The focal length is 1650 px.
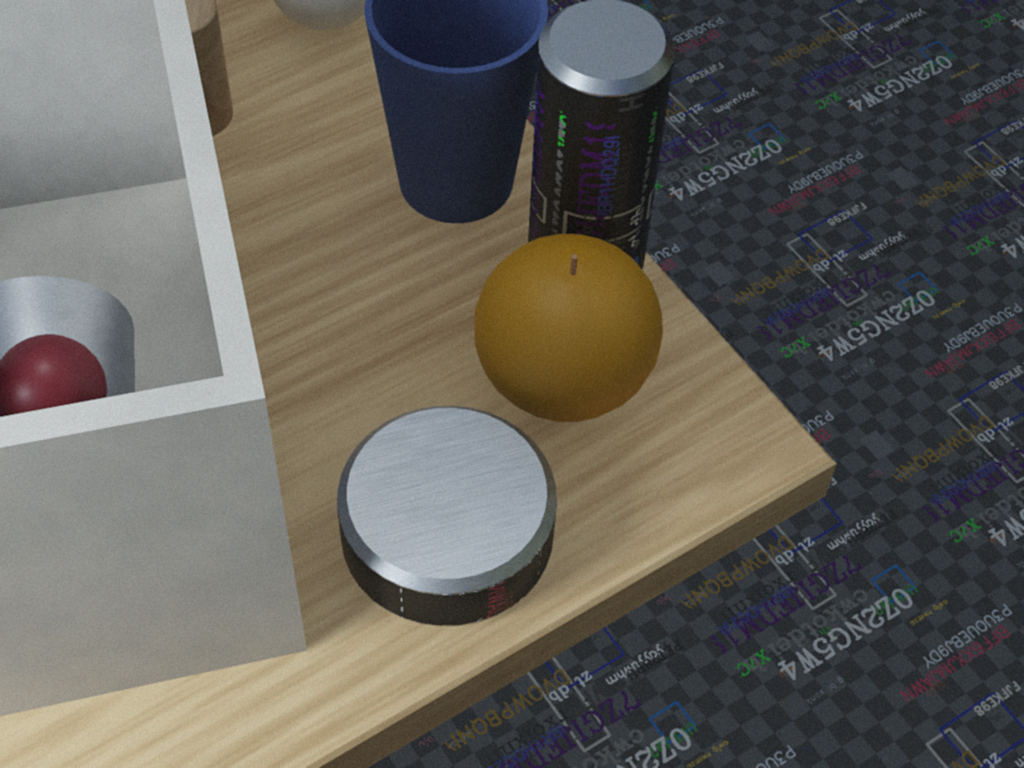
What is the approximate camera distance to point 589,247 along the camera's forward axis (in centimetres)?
66.2

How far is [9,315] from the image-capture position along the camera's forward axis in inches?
24.49

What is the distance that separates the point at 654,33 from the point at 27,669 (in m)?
0.334

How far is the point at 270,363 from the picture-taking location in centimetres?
71.0

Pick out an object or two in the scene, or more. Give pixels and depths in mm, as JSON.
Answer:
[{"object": "can", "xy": [447, 515], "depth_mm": 628}, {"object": "ball", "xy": [49, 375], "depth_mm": 567}]

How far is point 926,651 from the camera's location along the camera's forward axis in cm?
147.4

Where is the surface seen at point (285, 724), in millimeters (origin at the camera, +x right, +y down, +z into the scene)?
(-84, 127, 615)

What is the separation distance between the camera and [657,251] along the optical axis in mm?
1735

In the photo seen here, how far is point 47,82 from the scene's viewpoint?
27.53 inches

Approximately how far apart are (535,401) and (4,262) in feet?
0.834

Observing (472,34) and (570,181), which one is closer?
(570,181)

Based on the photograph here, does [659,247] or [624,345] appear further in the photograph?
[659,247]

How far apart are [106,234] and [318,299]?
0.103 metres

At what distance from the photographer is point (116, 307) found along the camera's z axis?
0.651 m

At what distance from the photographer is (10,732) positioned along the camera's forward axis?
61.0cm

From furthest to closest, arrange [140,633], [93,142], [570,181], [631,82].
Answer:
[93,142] → [570,181] → [631,82] → [140,633]

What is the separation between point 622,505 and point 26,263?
0.943ft

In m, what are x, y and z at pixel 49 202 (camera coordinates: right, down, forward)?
(-0.212, -0.083, 0.755)
